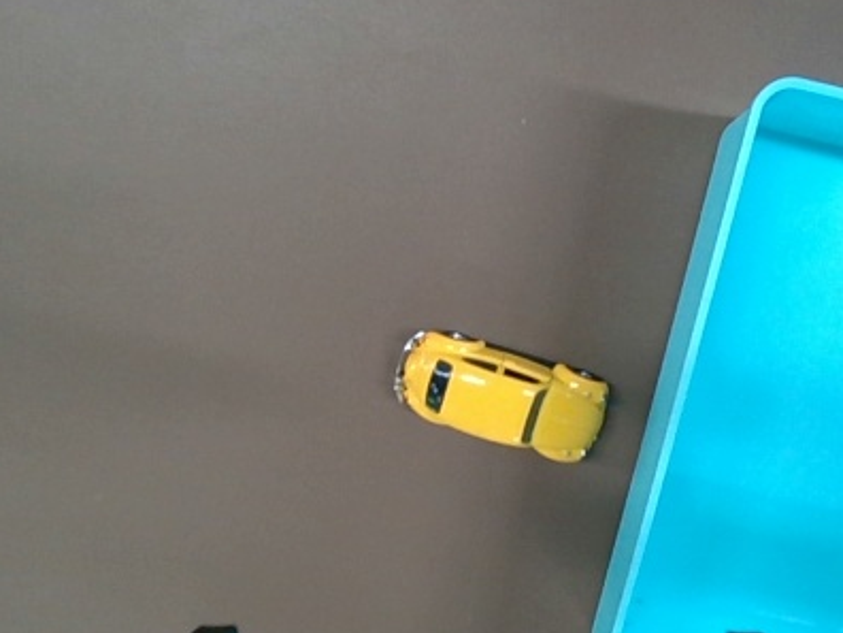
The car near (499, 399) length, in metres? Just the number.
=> 0.108
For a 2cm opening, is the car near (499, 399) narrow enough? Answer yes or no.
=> No.
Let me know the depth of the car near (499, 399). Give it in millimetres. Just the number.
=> 407
